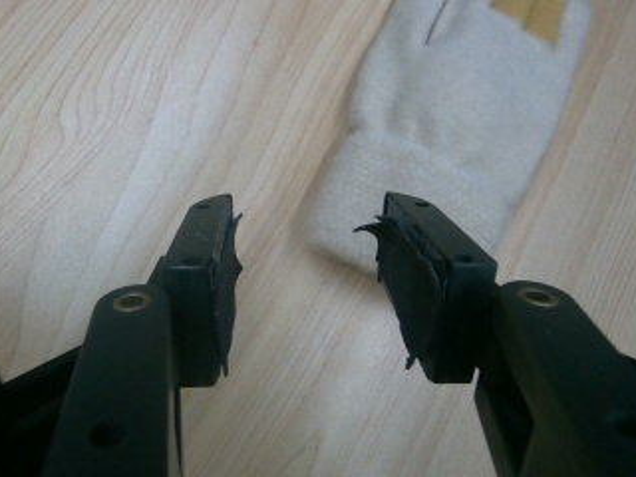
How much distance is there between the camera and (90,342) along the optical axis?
6.2 cm

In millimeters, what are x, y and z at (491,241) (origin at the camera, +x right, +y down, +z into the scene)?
(67, 1, 173)

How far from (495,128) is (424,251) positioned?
12.0cm

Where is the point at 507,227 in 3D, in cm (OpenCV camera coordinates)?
(8.4, -0.5, 19.9)

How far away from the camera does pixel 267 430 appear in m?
0.159

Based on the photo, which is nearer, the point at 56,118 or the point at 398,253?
the point at 398,253

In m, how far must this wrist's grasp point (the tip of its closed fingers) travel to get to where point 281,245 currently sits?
0.071

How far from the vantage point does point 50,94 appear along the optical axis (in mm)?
175

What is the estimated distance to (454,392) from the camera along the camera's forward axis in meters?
0.176

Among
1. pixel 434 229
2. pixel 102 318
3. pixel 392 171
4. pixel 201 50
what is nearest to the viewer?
pixel 102 318

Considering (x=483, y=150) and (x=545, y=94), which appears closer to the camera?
(x=483, y=150)

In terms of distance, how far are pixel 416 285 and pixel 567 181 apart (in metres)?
0.157

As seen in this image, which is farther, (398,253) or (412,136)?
(412,136)

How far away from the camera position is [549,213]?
0.671 feet

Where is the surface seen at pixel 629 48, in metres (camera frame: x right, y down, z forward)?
(0.161, -0.099, 0.238)

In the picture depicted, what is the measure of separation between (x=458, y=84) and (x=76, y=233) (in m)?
0.166

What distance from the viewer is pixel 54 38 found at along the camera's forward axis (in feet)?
0.595

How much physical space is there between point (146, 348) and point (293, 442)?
0.378ft

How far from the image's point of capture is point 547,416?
0.192 ft

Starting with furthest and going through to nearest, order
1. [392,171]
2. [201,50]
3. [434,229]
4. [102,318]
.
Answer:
1. [201,50]
2. [392,171]
3. [434,229]
4. [102,318]

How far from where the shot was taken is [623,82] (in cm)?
23.2

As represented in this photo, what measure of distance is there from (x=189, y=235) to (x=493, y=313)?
6.1 centimetres

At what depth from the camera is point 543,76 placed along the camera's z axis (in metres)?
0.205

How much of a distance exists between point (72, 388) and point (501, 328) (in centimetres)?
6.7

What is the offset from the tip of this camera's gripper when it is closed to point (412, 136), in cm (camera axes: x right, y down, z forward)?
(4.2, -3.6, 6.7)

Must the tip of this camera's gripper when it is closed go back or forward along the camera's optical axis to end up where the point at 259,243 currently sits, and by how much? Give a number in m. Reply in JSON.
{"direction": "forward", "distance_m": 0.068}

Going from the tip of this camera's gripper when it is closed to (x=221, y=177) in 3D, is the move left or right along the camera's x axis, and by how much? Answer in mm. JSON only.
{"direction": "left", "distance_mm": 36}
